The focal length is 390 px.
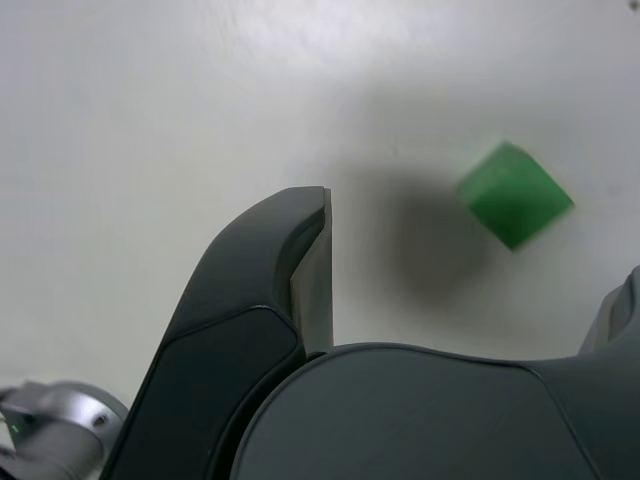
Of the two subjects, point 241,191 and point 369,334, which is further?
point 369,334

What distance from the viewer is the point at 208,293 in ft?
0.268

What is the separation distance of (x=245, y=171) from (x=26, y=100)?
156 millimetres

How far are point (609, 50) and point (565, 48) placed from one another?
2.1 centimetres

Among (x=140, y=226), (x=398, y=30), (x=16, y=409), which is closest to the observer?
(x=398, y=30)

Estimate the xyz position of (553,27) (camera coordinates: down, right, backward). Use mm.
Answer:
(-114, 126, -206)

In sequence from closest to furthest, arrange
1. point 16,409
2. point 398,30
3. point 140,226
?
point 398,30
point 140,226
point 16,409

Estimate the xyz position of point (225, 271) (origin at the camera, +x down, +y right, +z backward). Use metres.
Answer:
(0.007, -0.020, -0.087)

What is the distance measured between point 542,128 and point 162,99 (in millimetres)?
234

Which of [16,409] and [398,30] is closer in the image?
[398,30]

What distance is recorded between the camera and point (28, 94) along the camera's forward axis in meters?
0.260

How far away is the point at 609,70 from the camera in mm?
211

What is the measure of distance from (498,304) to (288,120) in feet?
0.634

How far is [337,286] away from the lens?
0.944 feet

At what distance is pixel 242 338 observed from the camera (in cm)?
7.2

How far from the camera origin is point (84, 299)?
12.64 inches

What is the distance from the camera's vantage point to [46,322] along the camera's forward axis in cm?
33.6

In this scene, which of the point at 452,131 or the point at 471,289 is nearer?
the point at 452,131

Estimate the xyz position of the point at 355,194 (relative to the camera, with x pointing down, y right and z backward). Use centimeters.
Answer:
(-3.0, 2.5, -25.8)

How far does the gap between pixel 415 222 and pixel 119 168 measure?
0.208 m

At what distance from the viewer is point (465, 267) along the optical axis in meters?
0.269

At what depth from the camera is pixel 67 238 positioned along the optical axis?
301mm

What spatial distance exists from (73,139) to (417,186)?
9.31 inches
